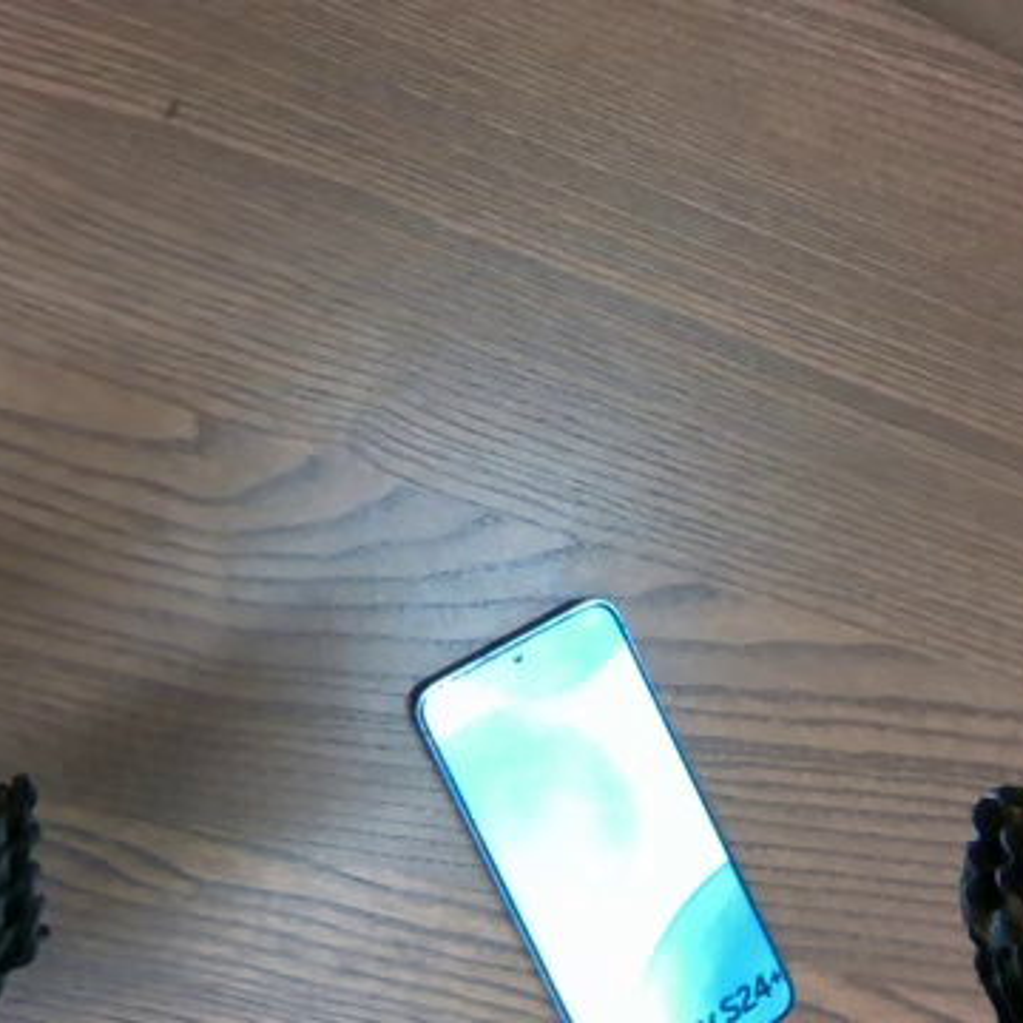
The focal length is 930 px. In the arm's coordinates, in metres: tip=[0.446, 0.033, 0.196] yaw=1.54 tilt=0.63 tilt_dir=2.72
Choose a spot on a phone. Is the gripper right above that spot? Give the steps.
Phone: pixel (544, 726)
Going straight down, the gripper lands at: (298, 693)
Offset right in the image ≈ 0.077 m
Offset up in the image ≈ -0.011 m
Image right, in the arm's axes = (cos(yaw), sin(yaw)) = (cos(1.54), sin(1.54)) = (0.031, 1.000)
Image up, in the arm's axes = (-sin(yaw), cos(yaw)) = (-1.000, 0.031)
Move = offset right × image right + offset up × image up = 0.077 × (0.031, 1.000) + (-0.011) × (-1.000, 0.031) = (0.013, 0.077) m
Target = tip + move = (0.446, 0.033) + (0.013, 0.077) = (0.459, 0.110) m
Distance to move = √(0.013² + 0.077²) = 0.078 m
Lined up (within 0.02 m)? 0.078 ≥ 0.02, so no
